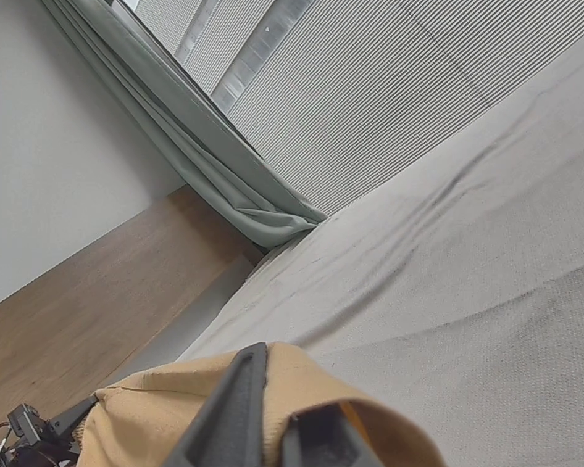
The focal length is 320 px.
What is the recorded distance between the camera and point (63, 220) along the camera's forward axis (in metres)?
0.98

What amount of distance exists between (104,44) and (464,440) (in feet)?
5.39

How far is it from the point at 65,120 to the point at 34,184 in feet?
1.12

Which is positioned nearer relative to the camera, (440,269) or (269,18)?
(440,269)

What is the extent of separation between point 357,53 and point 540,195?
766 millimetres

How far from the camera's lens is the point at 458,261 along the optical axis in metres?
0.36

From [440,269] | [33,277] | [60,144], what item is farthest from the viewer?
[60,144]

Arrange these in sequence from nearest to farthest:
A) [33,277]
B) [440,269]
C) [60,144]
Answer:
[440,269] → [33,277] → [60,144]

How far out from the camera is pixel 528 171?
1.233 feet

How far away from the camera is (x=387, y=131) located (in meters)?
0.97

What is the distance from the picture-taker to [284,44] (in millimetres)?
968

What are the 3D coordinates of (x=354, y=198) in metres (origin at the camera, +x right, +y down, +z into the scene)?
(0.228, -0.122, 1.150)

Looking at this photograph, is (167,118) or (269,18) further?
(167,118)

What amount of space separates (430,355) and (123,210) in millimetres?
1178

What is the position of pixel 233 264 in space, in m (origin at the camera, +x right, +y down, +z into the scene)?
(-0.238, 0.132, 1.307)

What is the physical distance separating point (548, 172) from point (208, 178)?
1.11 m

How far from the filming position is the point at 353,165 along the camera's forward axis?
1.08 metres

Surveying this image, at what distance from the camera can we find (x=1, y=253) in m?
0.81

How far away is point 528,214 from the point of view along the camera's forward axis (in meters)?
0.32

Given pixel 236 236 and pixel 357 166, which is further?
pixel 236 236

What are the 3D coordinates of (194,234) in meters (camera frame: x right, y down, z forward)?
(-0.394, 0.008, 1.263)

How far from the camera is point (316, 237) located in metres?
1.04

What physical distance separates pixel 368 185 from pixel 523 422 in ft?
3.22
